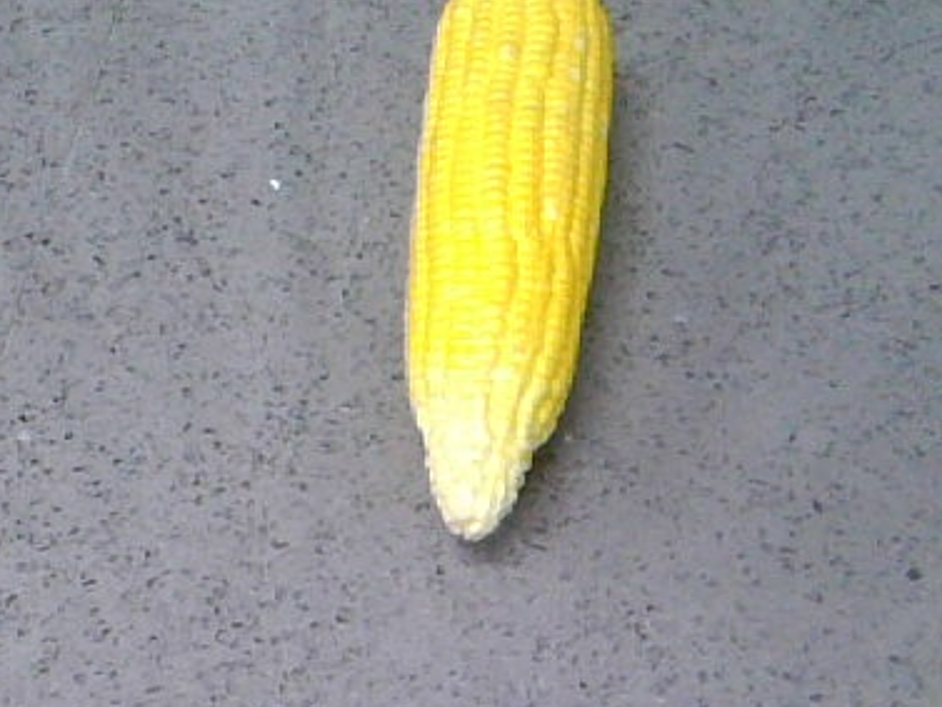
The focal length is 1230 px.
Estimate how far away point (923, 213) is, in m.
0.362
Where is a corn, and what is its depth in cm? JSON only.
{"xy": [520, 66], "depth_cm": 32.7}
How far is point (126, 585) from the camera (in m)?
0.297
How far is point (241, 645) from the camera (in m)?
0.288
